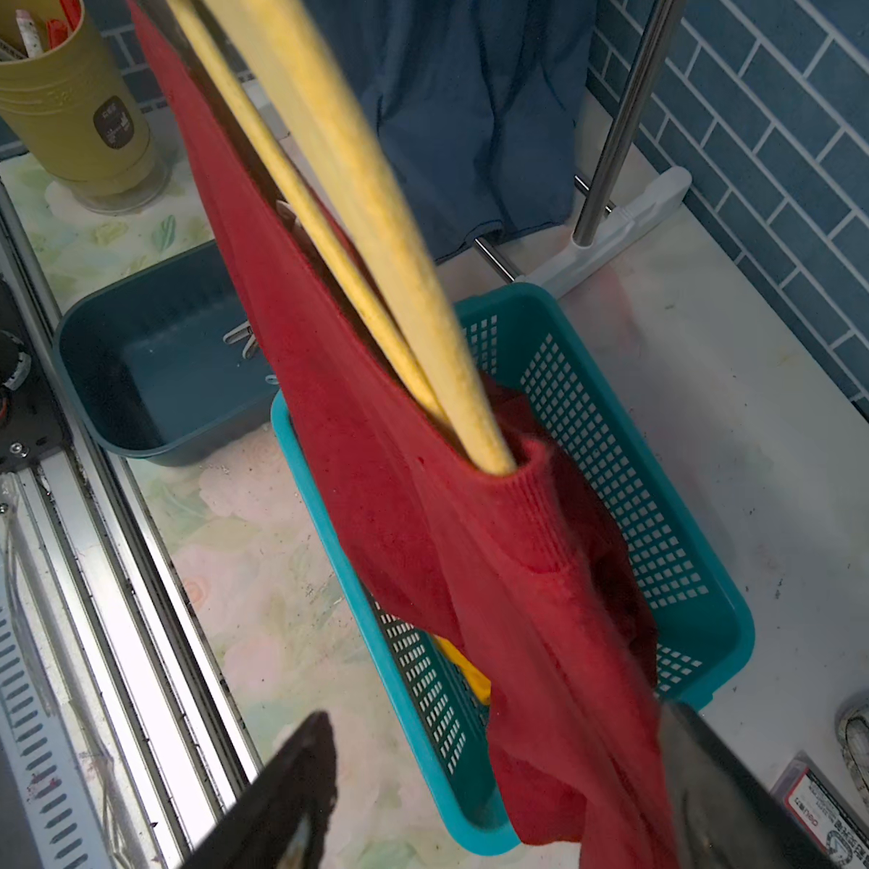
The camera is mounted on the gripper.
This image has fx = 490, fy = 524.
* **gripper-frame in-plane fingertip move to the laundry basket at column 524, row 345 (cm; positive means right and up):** (3.5, -4.3)
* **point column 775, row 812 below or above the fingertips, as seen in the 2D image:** below
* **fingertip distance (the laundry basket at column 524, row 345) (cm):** 42.2
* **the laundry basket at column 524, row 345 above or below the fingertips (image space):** above
